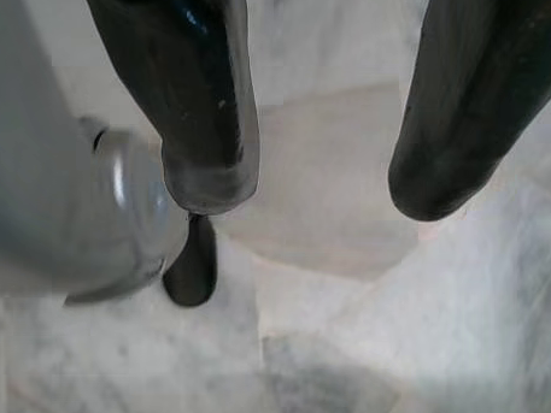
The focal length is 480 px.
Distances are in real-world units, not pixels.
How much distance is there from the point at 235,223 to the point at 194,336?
0.486 ft

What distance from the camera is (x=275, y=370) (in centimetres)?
58.9

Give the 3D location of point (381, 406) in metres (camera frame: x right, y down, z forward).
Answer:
(0.133, 0.251, 0.592)

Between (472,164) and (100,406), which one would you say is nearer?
(472,164)

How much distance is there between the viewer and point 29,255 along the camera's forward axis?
0.571 feet

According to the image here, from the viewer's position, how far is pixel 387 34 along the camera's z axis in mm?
625

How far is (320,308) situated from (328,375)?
0.08 m

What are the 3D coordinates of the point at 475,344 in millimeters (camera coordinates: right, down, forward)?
(258, 179, 604)

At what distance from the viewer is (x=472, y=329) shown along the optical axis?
60.5cm

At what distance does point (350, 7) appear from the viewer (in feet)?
2.06

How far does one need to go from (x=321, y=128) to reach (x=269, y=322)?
0.835 feet

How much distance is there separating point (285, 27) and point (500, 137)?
595 millimetres

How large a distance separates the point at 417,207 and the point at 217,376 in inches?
21.18

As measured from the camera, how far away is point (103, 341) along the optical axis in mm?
583

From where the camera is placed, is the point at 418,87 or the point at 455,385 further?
the point at 455,385

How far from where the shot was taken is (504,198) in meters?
0.62

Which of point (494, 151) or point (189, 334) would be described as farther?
point (189, 334)

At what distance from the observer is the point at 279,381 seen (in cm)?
58.9

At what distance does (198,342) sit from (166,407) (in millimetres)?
86

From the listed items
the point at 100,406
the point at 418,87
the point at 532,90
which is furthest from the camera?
the point at 100,406

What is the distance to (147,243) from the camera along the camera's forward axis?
10.52 inches

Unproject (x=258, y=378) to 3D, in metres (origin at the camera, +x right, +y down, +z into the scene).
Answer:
(-0.021, 0.213, 0.588)

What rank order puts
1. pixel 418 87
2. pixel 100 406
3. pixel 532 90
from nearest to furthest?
pixel 532 90 → pixel 418 87 → pixel 100 406
